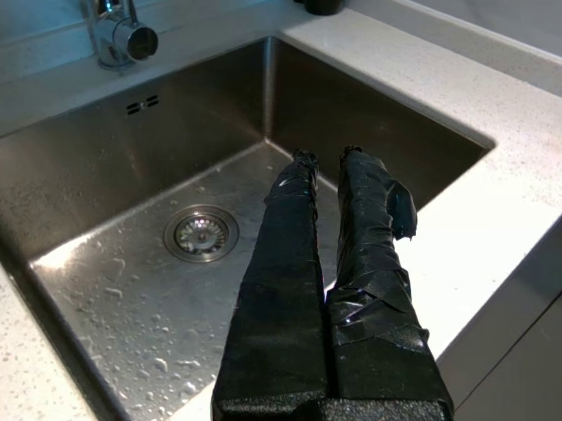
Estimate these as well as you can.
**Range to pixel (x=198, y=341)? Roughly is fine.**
Maybe 22 in.

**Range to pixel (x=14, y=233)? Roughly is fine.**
Maybe 22 in.

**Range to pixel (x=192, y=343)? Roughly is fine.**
Maybe 22 in.

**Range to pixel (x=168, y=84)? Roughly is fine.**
Maybe 25 in.

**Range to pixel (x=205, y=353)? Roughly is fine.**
Maybe 21 in.

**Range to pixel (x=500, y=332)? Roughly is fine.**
Maybe 27 in.

